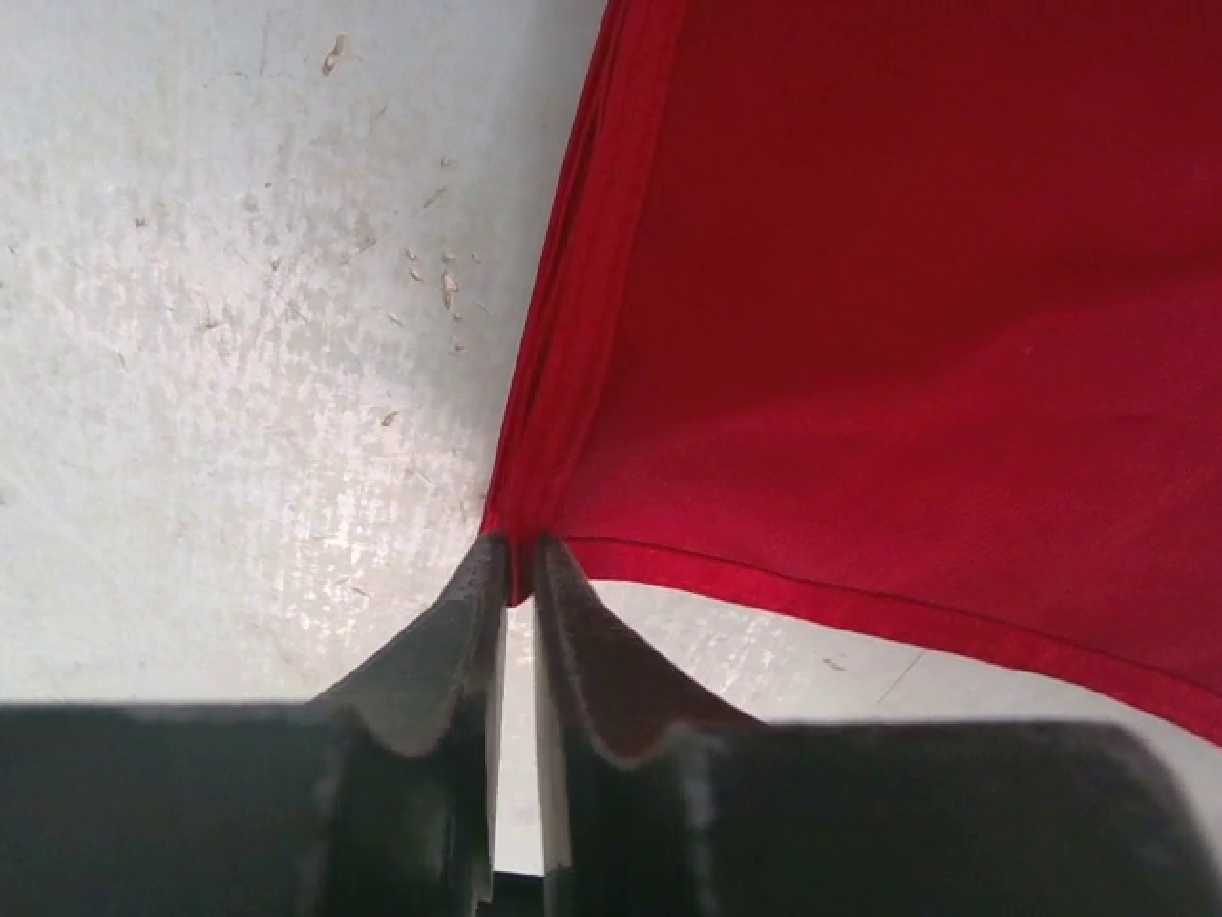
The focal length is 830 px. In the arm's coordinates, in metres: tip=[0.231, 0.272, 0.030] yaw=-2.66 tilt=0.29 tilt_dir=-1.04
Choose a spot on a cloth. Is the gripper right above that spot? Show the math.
Cloth: at (917, 409)
Spot straight below the gripper: (521, 502)
Offset right in the image: about 0.075 m
Offset up in the image: about 0.020 m
Image right, in the arm's axes = (cos(yaw), sin(yaw)) = (cos(-2.66), sin(-2.66)) = (-0.886, -0.463)
Image up, in the arm's axes = (-sin(yaw), cos(yaw)) = (0.463, -0.886)
Move = offset right * image right + offset up * image up = 0.075 * (-0.886, -0.463) + 0.020 * (0.463, -0.886) = (-0.057, -0.052) m
Goal = tip + move = (0.231, 0.272) + (-0.057, -0.052) = (0.174, 0.220) m
Length of the move = sqrt((-0.057)^2 + (-0.052)^2) = 0.077 m
Lined up (within 0.02 m)? 0.077 >= 0.02, so no
